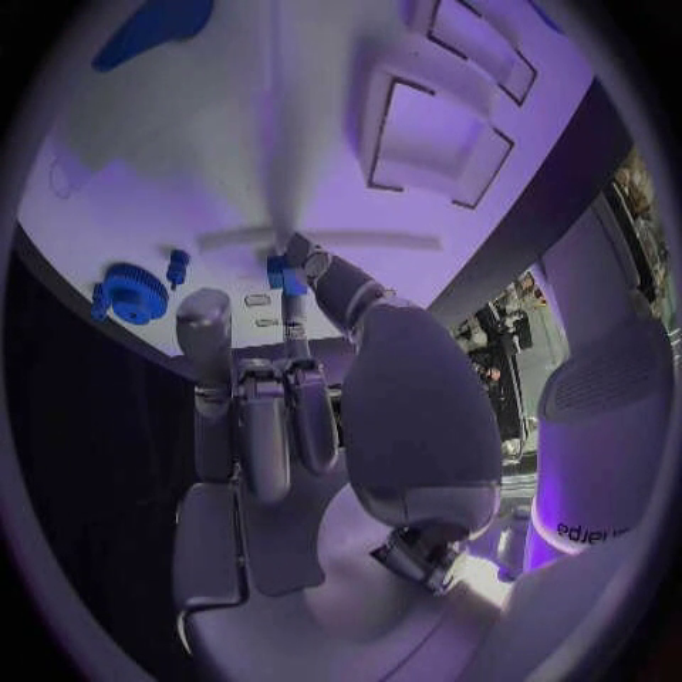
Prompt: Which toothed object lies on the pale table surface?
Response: A blue gear lies on the pale table surface.

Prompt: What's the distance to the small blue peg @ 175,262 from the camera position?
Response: In camera coordinates, the small blue peg @ 175,262 has a depth of 99 mm.

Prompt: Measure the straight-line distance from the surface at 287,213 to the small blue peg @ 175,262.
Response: The distance of the surface at 287,213 from the small blue peg @ 175,262 is about 83 mm.

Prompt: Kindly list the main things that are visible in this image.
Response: A robotic hand, a pale table, a blue gear, small blue parts, dark-edged rectangular outlines, part of a light-coloured robot body and background equipment are visible.

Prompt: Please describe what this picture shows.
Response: The picture shows a wide-angle view of a grey robotic hand reaching over a pale, purple-lit table and holding a small item between its fingertips, with several other parts lying on the table and cluttered equipment in the background.

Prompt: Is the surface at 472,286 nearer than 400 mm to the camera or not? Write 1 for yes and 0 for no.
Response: 1

